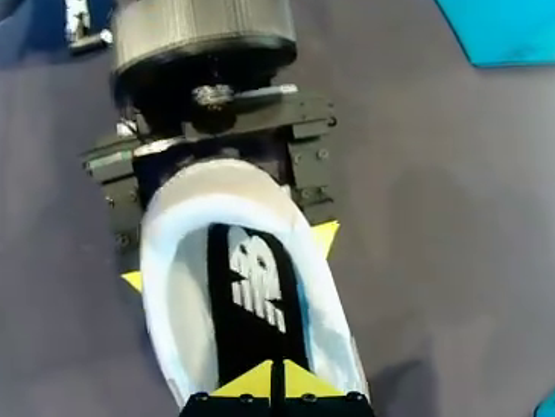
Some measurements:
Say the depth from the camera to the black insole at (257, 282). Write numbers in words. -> seventeen centimetres
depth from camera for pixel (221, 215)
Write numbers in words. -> ten centimetres
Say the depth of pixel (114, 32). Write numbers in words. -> nine centimetres
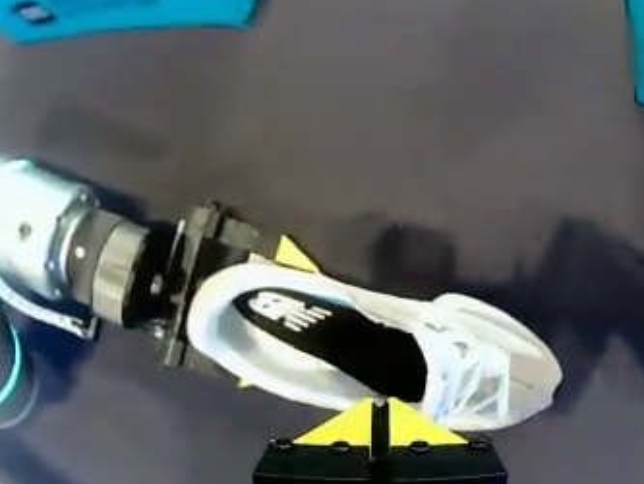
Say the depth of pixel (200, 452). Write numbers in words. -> thirty-six centimetres
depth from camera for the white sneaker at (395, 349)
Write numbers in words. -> thirty centimetres
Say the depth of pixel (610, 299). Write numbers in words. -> thirty-one centimetres
